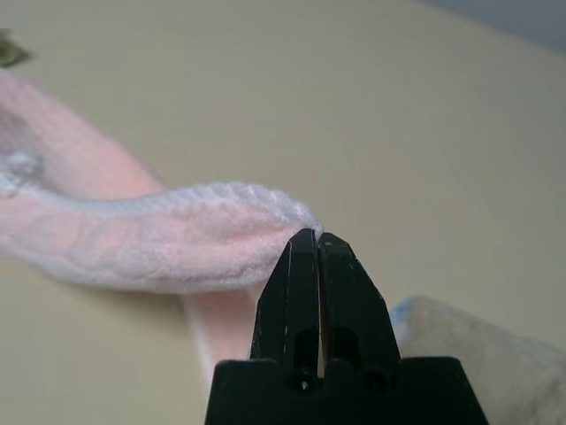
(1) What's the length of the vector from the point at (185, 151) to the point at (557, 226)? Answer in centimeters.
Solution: 42.9 centimeters
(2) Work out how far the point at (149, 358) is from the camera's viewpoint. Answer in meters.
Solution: 0.250 meters
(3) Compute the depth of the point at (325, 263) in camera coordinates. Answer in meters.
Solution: 0.100 meters
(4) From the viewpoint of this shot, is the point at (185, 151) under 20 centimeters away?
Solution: no
